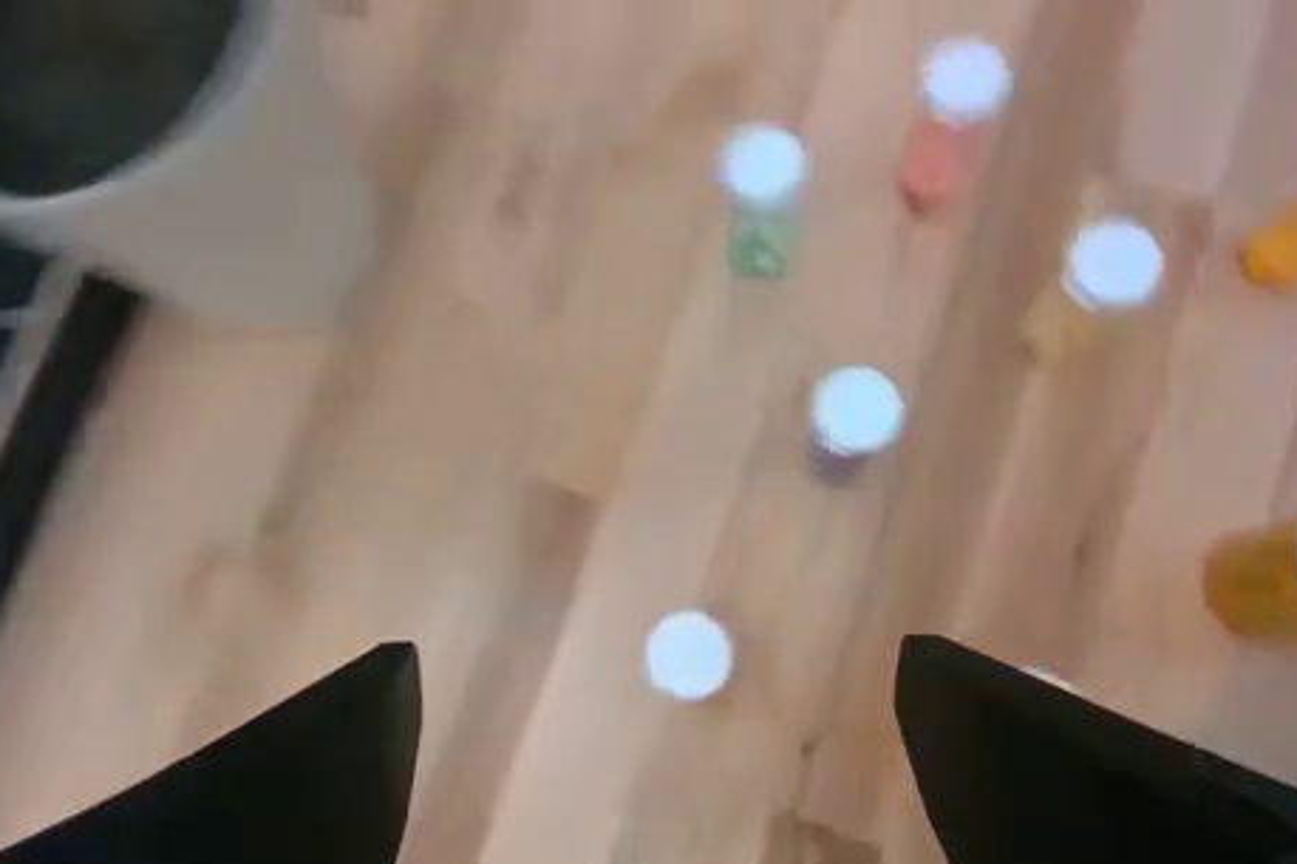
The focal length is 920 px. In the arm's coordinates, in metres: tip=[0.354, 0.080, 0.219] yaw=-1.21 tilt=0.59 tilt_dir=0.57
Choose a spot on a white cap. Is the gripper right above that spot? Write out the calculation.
White cap: pixel (689, 641)
Going straight down, the gripper lands at: (690, 716)
Offset right in the picture ≈ 0.001 m
Offset up in the picture ≈ 0.021 m
Picture right, in the arm's axes = (cos(yaw), sin(yaw)) = (cos(-1.21), sin(-1.21)) = (0.353, -0.936)
Picture up, in the arm's axes = (-sin(yaw), cos(yaw)) = (0.936, 0.353)
Move = offset right × picture right + offset up × picture up = 0.001 × (0.353, -0.936) + 0.021 × (0.936, 0.353) = (0.020, 0.006) m
Goal = tip + move = (0.354, 0.080) + (0.020, 0.006) = (0.374, 0.086) m
Length of the move = √(0.020² + 0.006²) = 0.021 m
Lined up (within 0.02 m)? 0.021 ≥ 0.02, so no
